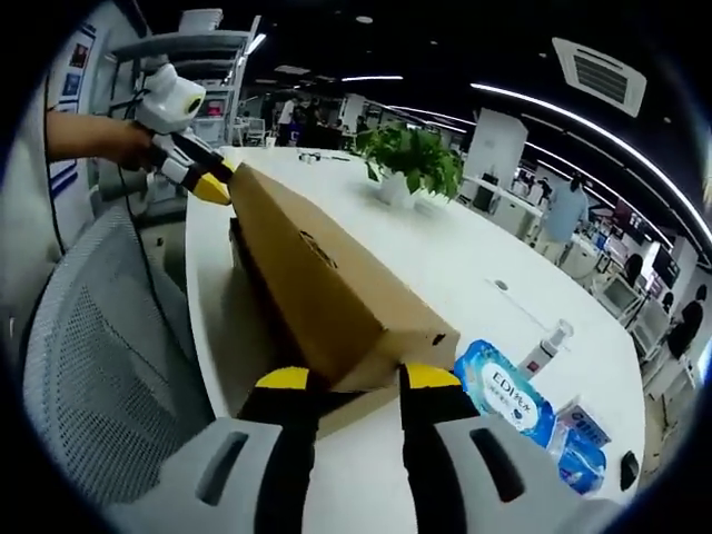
What is the depth value of the point at (457, 206) in meters? Just the number. 1.051
Say the depth of the point at (325, 77). Use meters. Just the number. 5.096
camera to the point at (322, 166) distance pls
Use meters. Just the number. 1.125
Could you estimate how far the point at (319, 191) is from the camera in meters? Just the number. 0.749
distance from camera to the point at (178, 275) in meters? Just the number. 1.288
Estimate the camera's range to the point at (203, 384). Use meters. Just the number. 0.187
